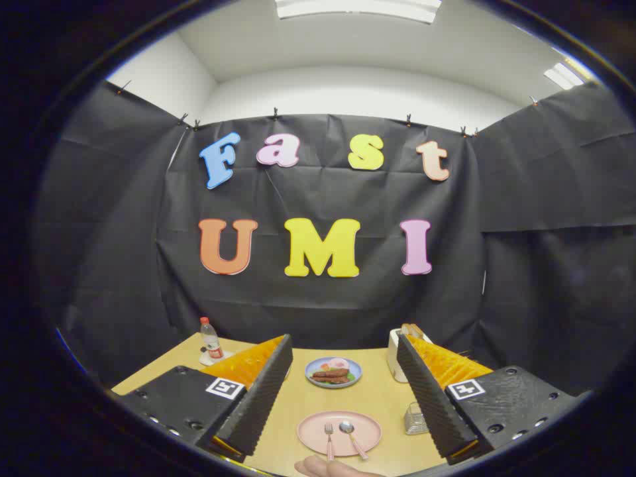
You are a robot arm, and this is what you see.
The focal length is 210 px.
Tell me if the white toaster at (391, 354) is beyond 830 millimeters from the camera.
No
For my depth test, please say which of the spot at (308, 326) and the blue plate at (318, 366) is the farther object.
That's the spot at (308, 326).
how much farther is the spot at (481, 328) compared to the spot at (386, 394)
319 millimeters behind.
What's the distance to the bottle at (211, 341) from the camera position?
Estimated at 585 millimeters.
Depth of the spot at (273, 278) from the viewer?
Its depth is about 941 millimeters.
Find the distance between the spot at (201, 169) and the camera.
It's about 990 millimeters away.
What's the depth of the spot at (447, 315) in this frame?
Close to 872 millimeters.
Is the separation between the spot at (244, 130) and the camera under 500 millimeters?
No
